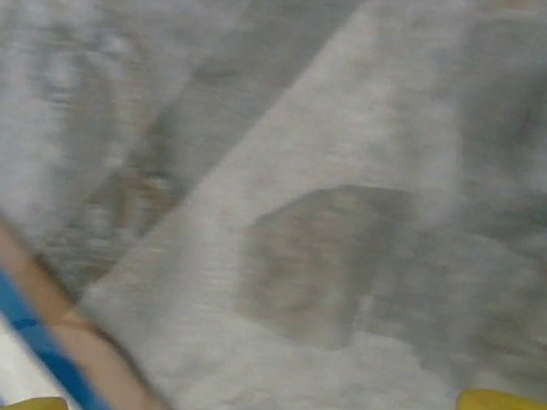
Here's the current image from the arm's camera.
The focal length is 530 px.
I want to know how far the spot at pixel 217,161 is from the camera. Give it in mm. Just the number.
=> 116
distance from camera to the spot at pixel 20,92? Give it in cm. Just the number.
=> 13.3
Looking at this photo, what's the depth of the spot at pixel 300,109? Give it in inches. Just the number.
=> 4.2
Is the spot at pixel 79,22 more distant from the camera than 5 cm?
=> Yes.
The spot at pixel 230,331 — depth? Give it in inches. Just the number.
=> 4.9
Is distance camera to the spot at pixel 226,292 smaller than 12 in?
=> Yes.
